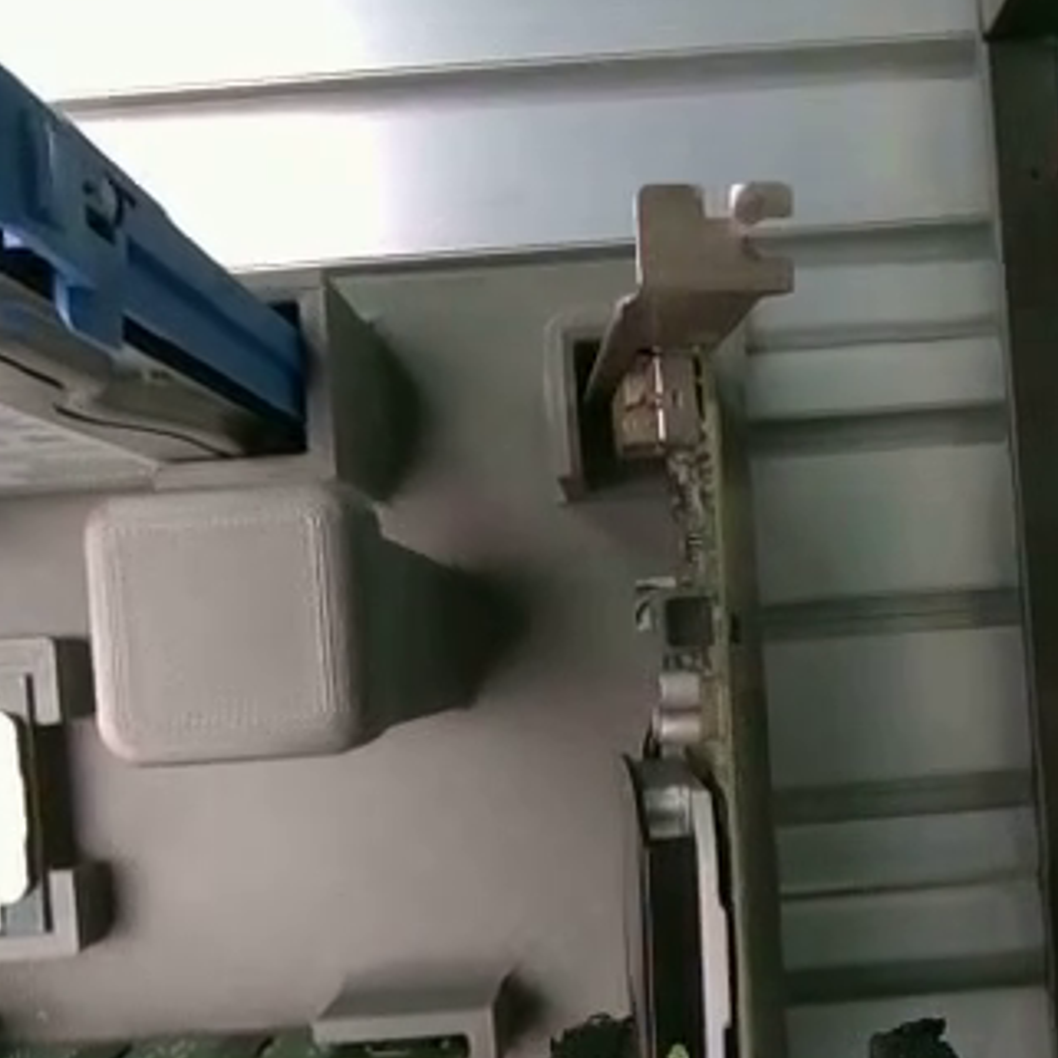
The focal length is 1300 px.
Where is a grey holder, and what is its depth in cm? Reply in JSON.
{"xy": [268, 627], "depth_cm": 13.4}
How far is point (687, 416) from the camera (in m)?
0.196
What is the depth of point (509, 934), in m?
0.276
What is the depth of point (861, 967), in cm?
28.3
